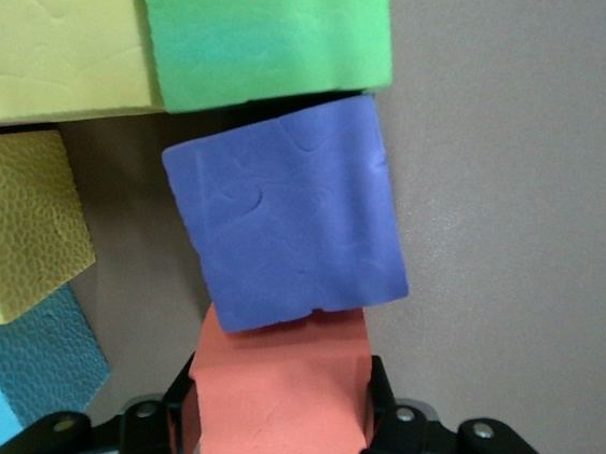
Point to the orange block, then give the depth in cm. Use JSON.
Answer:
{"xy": [283, 399], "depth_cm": 13.1}

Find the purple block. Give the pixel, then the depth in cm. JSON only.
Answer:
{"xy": [287, 221], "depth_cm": 11.8}

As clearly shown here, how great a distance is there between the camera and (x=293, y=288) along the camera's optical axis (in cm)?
12.4

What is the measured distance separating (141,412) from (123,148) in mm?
107

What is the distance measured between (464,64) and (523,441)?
12.6 centimetres

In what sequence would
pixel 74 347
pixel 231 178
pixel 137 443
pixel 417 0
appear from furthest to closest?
pixel 74 347 > pixel 417 0 > pixel 231 178 > pixel 137 443

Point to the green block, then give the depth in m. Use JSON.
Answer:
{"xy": [266, 30], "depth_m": 0.103}

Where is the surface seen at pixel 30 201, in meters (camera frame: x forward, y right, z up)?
(0.152, -0.098, 0.009)

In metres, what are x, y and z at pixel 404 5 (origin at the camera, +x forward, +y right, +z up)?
(0.150, 0.037, 0.080)

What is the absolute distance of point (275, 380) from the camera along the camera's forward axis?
130 millimetres

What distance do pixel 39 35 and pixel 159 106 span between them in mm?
34

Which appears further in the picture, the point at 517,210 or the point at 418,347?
the point at 418,347

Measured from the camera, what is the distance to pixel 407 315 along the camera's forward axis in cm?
18.5

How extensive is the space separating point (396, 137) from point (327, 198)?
64mm

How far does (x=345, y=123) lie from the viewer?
0.109m

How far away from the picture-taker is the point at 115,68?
109mm

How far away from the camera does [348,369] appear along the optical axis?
12.9 cm

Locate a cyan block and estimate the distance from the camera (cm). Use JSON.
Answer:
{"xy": [24, 375], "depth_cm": 15.5}

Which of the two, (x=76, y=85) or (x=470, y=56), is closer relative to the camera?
(x=76, y=85)

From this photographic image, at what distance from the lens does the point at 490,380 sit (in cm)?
19.1

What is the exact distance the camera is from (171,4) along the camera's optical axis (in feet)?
0.339
